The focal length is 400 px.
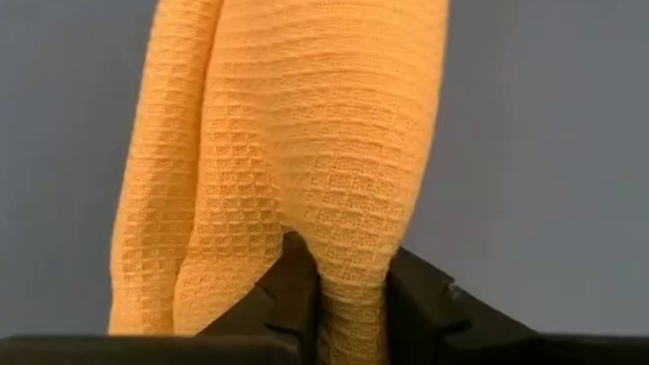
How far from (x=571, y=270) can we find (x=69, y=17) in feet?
0.702

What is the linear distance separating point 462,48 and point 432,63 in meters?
0.083

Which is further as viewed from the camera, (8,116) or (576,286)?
(576,286)

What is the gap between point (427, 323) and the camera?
0.064 m

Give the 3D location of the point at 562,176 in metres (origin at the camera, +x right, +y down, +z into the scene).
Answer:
(0.107, -0.003, 0.184)

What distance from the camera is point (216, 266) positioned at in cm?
9.6

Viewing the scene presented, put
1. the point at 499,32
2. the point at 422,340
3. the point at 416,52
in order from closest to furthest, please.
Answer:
the point at 422,340 → the point at 416,52 → the point at 499,32

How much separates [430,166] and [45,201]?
0.125 metres

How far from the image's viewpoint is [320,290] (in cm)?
8.1

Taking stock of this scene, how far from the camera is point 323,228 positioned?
0.083 m

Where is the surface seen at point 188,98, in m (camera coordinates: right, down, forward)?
(-0.034, -0.021, 0.101)

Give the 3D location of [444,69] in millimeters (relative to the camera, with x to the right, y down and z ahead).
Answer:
(46, -44, 159)

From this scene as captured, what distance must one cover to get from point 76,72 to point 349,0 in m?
0.076

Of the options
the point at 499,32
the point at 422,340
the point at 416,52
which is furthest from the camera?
the point at 499,32

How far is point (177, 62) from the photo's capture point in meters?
0.101

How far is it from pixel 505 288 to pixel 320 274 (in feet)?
0.381

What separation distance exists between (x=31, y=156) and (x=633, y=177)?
0.252 metres

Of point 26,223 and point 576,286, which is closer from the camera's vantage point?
point 26,223

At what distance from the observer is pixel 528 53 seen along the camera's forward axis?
0.178 metres

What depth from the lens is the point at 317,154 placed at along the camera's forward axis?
8.5cm

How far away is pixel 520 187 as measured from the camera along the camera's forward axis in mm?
173

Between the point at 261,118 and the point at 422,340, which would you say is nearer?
the point at 422,340

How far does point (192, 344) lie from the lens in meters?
0.035
